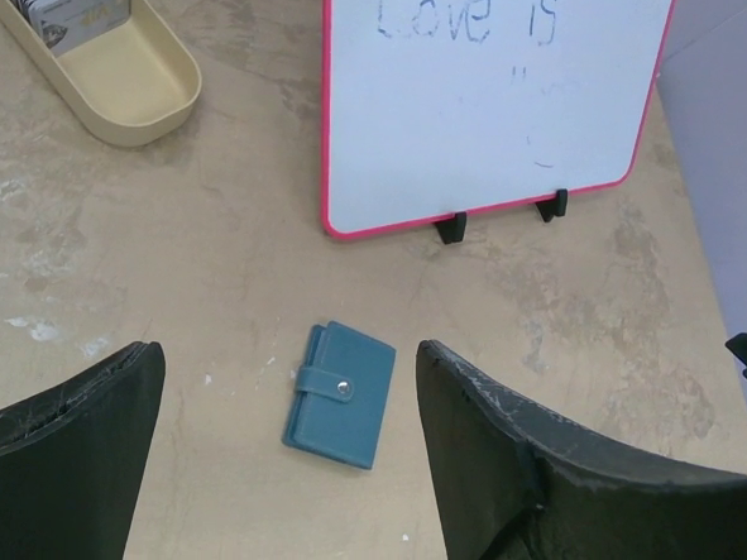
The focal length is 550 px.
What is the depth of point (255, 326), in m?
0.453
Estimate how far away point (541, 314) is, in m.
0.589
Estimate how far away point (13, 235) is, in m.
0.398
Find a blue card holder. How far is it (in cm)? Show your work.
Pixel: (346, 369)
Edges: (326, 456), (354, 330)
Apparent span = sqrt((354 - 326)**2 + (456 - 330)**2) = 129 px
True span ~ 10.5 cm
Depth = focal length * true span / apparent span = 550 * 10.5 / 129 = 44.8 cm
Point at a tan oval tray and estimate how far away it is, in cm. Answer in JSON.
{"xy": [124, 80], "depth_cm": 46.9}
